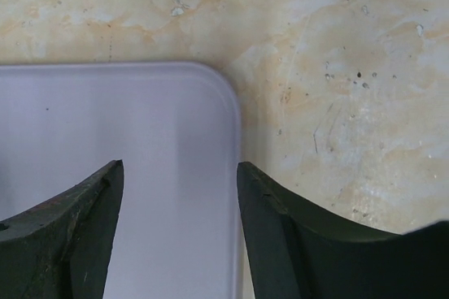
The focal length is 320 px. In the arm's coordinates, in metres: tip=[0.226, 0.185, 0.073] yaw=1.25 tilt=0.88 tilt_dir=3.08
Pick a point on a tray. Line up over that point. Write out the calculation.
Tray: pixel (18, 133)
Spot straight below the gripper: (208, 155)
Offset right in the picture ≈ -0.149 m
Offset up in the picture ≈ 0.011 m
Picture right, in the arm's axes = (cos(yaw), sin(yaw)) = (cos(1.25), sin(1.25)) = (0.315, 0.949)
Picture up, in the arm's axes = (-sin(yaw), cos(yaw)) = (-0.949, 0.315)
Move = offset right * picture right + offset up * picture up = -0.149 * (0.315, 0.949) + 0.011 * (-0.949, 0.315) = (-0.057, -0.138) m
Target = tip + move = (0.226, 0.185) + (-0.057, -0.138) = (0.169, 0.047) m
Length of the move = sqrt((-0.057)^2 + (-0.138)^2) = 0.149 m
Lined up before moving (within 0.02 m)? 0.149 >= 0.02, so no
